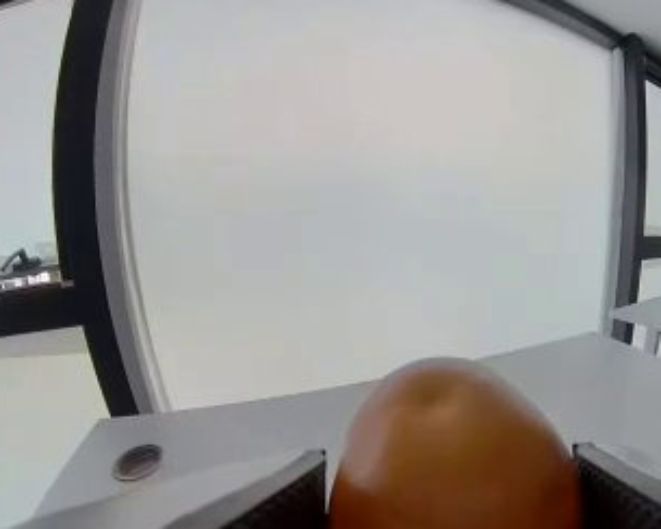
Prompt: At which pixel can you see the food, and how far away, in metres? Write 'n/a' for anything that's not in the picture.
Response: column 451, row 519, 0.063 m

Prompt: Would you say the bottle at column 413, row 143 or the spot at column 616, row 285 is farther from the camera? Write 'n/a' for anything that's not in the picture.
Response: n/a

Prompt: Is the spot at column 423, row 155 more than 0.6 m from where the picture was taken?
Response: Yes

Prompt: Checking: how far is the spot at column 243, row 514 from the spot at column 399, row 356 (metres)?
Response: 0.864

